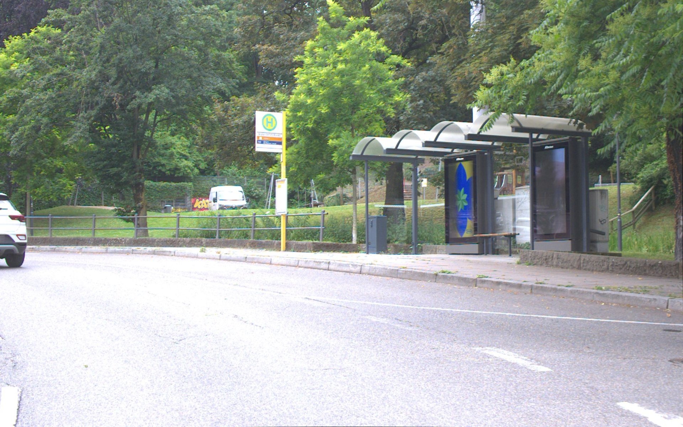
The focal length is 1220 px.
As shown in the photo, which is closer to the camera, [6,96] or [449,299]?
[449,299]

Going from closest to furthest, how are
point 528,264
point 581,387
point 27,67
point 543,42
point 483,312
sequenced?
point 581,387, point 483,312, point 543,42, point 528,264, point 27,67

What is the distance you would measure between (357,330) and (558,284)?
18.4ft

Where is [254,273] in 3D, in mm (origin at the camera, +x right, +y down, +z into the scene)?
(-1563, 1180, 22559)

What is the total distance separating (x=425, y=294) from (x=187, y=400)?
29.7 ft

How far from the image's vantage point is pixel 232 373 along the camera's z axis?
10553 mm

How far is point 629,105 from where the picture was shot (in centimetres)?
1741

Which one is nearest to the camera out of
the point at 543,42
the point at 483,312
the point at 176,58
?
the point at 483,312

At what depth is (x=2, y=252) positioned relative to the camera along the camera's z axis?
23343 millimetres

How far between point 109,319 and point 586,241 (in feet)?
38.7

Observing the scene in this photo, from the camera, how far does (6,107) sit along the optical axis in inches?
1756

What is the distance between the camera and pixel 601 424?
8.09 m

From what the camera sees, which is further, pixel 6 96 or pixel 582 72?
pixel 6 96

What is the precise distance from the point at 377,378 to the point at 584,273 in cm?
1129

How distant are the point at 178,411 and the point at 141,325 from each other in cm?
512

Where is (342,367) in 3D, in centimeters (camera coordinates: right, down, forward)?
(3, 138, 1074)

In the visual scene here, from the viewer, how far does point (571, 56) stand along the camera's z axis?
55.8 feet

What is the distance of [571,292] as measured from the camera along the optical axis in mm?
17284

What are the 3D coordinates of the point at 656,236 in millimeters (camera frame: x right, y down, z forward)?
(9777, 822, 37522)

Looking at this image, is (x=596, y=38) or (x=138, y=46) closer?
(x=596, y=38)

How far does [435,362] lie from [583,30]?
767 centimetres

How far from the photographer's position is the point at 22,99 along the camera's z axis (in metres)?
39.5

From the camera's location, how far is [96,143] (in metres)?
39.4
